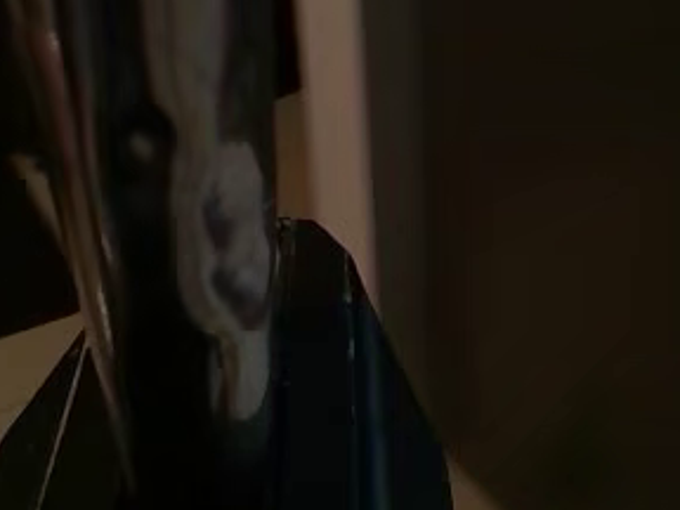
Query: What's the distance to the surface at (376, 331) from the camera position?
Result: 8 cm
Query: Taking depth into account, what's the distance between the surface at (93, 494) and the surface at (334, 376)?
Result: 2 cm
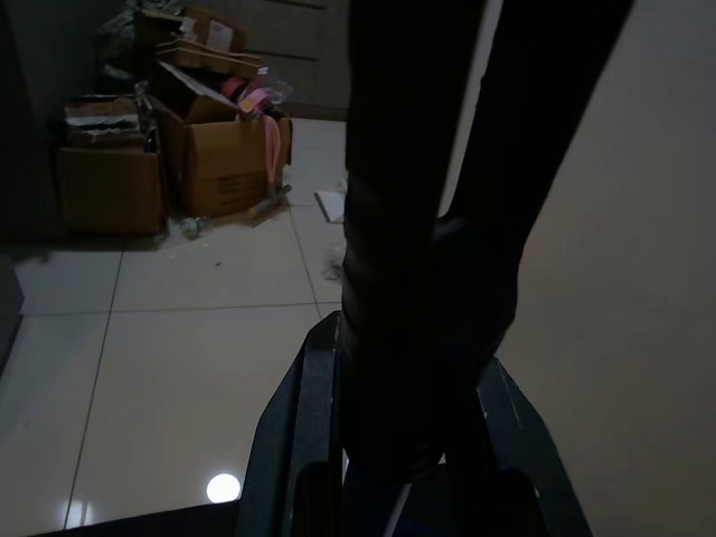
Query: What's the distance to the surface at (102, 451) from the camera position?
Result: 97 cm
Query: Taking depth into account, what's the distance between the surface at (132, 501) and the surface at (72, 440)?
Result: 21 cm
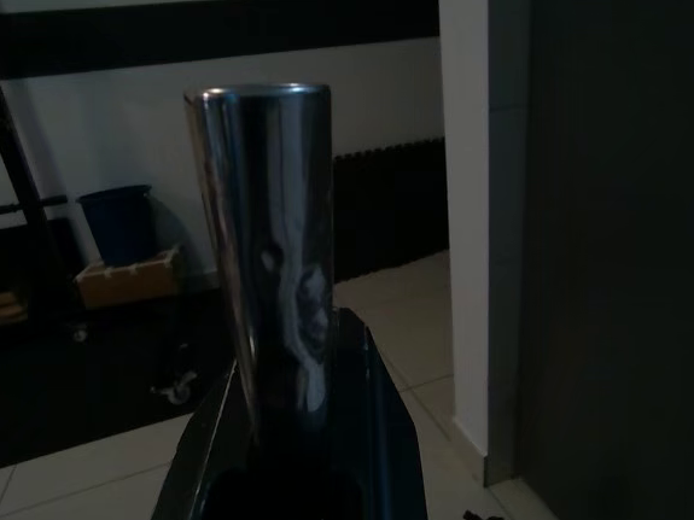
Query: What's the distance to the surface at (507, 222) from the camera position?
Result: 87 cm
Query: Taking depth into account, what's the distance between the surface at (522, 450) and the surface at (473, 158)?
Result: 66 cm
